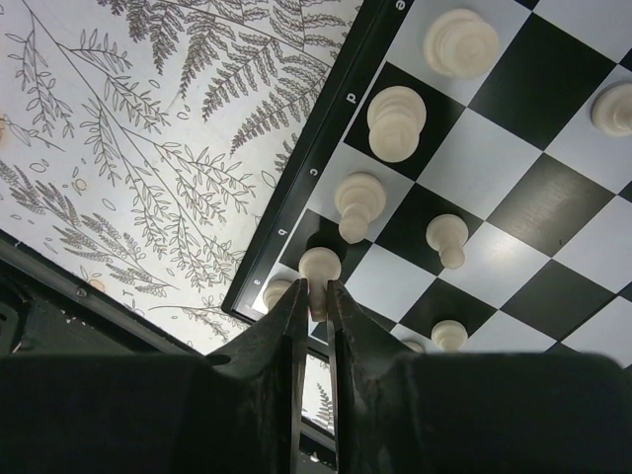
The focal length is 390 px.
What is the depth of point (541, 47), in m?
0.12
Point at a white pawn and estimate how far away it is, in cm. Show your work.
Position in the image: (446, 232)
Edges: (427, 238), (464, 243)
Apparent size = sqrt((464 - 427)^2 + (243 - 238)^2) = 37 px
True size ≈ 1.4 cm
Distance = focal length * true size / apparent size = 390 * 1.4 / 37 = 14.8 cm
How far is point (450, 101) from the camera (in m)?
0.13
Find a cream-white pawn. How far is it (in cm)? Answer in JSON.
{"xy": [360, 195], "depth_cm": 14.4}
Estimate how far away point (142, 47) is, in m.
0.16
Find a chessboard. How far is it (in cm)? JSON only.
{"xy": [512, 158], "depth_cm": 13.7}
